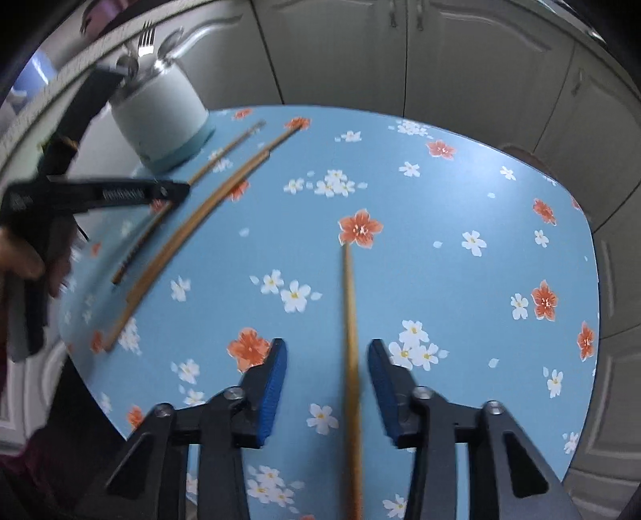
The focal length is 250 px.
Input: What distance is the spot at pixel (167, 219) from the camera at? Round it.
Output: Approximately 20 centimeters.
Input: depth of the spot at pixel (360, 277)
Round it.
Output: Approximately 15 centimeters.
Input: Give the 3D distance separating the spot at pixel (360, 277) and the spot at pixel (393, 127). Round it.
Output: Approximately 17 centimeters.
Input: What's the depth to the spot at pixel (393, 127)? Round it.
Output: Approximately 20 centimeters.
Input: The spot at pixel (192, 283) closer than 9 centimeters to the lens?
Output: No.
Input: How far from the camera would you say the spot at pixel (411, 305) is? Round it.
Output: Approximately 14 centimeters.
